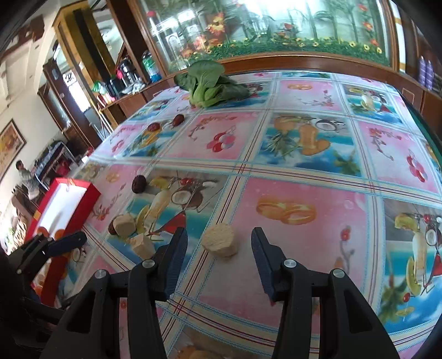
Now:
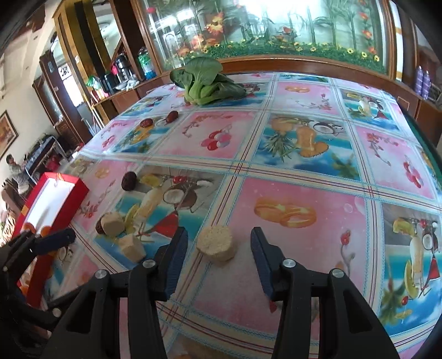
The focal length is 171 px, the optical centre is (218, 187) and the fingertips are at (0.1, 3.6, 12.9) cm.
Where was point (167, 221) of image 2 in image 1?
[175, 221]
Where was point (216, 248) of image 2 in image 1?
[219, 244]
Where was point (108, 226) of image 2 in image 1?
[120, 227]
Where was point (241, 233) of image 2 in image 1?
[244, 231]
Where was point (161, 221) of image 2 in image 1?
[169, 221]
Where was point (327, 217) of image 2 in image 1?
[327, 214]
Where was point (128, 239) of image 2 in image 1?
[138, 239]
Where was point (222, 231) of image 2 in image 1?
[225, 229]
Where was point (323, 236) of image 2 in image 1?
[323, 232]
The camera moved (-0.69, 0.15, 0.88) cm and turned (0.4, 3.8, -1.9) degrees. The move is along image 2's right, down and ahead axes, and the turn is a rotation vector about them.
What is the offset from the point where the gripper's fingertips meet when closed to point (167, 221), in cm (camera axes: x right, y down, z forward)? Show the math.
Same point in image 1: (175, 221)
Lens distortion: small
Corrected for the turn = (175, 221) rotated by (-0.4, -3.8, 1.9) degrees = (161, 221)
Disparity in x = 161 − 167 = -6 px, too small to triangulate
Estimated depth ≈ 15.5 cm
Right of the camera ≈ -4.9 cm
Down from the camera ≈ 3.3 cm
Offset = (right, down, depth) − fingertips = (-4.9, 3.3, 15.5) − (0.1, 3.6, 12.9) = (-5.0, -0.3, 2.6) cm
Between the fingers? no
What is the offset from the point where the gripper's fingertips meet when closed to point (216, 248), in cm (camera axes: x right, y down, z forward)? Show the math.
Same point in image 1: (219, 244)
Lens distortion: small
Corrected for the turn = (219, 244) rotated by (-0.4, -3.8, 1.9) degrees = (206, 245)
Disparity in x = 206 − 216 = -10 px
Pixels from centre = 206 − 218 = -12 px
Depth = (focal length × move right − pixels from centre × move ahead) ÷ disparity = (171 × (-0.69) − (-12) × 0.88) ÷ (-10) = (-117.99 − (-10.56)) ÷ (-10) = -107.43 ÷ (-10) = 10.7 cm
Right of the camera ≈ -0.1 cm
Down from the camera ≈ 4.0 cm
Offset = (right, down, depth) − fingertips = (-0.1, 4.0, 10.7) − (0.1, 3.6, 12.9) = (-0.2, 0.4, -2.2) cm
Between the fingers? yes
